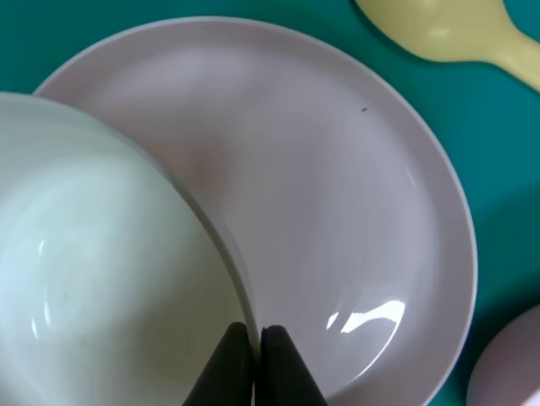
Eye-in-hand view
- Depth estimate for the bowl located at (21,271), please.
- roughly 13 centimeters
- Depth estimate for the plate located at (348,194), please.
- roughly 16 centimeters
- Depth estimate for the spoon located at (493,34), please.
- roughly 14 centimeters
